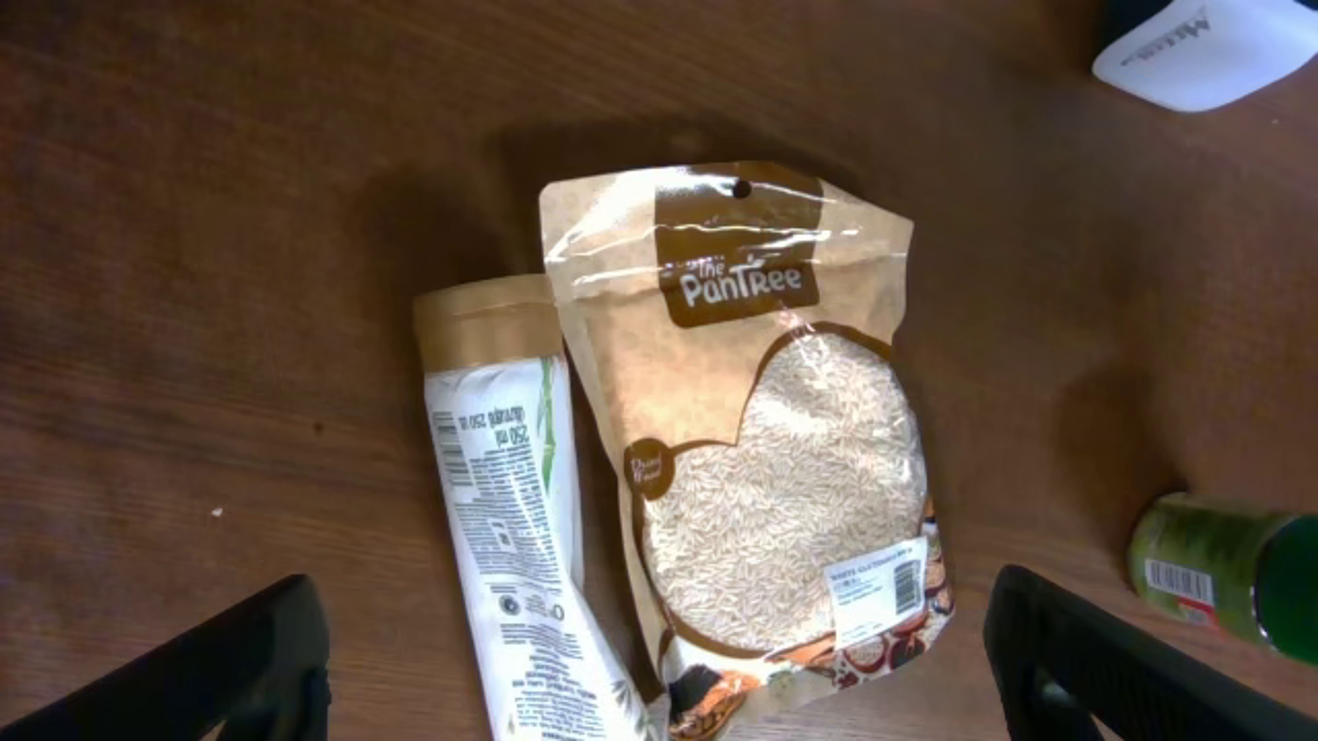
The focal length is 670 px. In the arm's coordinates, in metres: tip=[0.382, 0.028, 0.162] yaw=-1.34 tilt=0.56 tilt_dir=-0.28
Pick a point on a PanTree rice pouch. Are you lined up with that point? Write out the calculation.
PanTree rice pouch: at (725, 266)
Where the gripper would land: (543, 486)
Gap right in the image ≈ 0.077 m
Gap up in the image ≈ 0.082 m
Image right, in the arm's axes = (cos(yaw), sin(yaw)) = (cos(-1.34), sin(-1.34)) = (0.229, -0.973)
Image up, in the arm's axes = (-sin(yaw), cos(yaw)) = (0.973, 0.229)
Move = gap right × image right + gap up × image up = 0.077 × (0.229, -0.973) + 0.082 × (0.973, 0.229) = (0.097, -0.056) m
New position = tip + move = (0.382, 0.028) + (0.097, -0.056) = (0.479, -0.028) m
Distance to move = √(0.097² + (-0.056)²) = 0.112 m
Lined up (within 0.02 m)? 0.112 ≥ 0.02, so no
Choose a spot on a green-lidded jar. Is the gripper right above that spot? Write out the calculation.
Green-lidded jar: at (1224, 556)
Where the gripper would land: (543, 486)
Gap right in the image ≈ 0.322 m
Gap up in the image ≈ -0.045 m
Image right, in the arm's axes = (cos(yaw), sin(yaw)) = (cos(-1.34), sin(-1.34)) = (0.229, -0.973)
Image up, in the arm's axes = (-sin(yaw), cos(yaw)) = (0.973, 0.229)
Move = gap right × image right + gap up × image up = 0.322 × (0.229, -0.973) + (-0.045) × (0.973, 0.229) = (0.030, -0.324) m
New position = tip + move = (0.382, 0.028) + (0.030, -0.324) = (0.412, -0.296) m
Distance to move = √(0.030² + (-0.324)²) = 0.325 m
Lined up (within 0.02 m)? 0.325 ≥ 0.02, so no
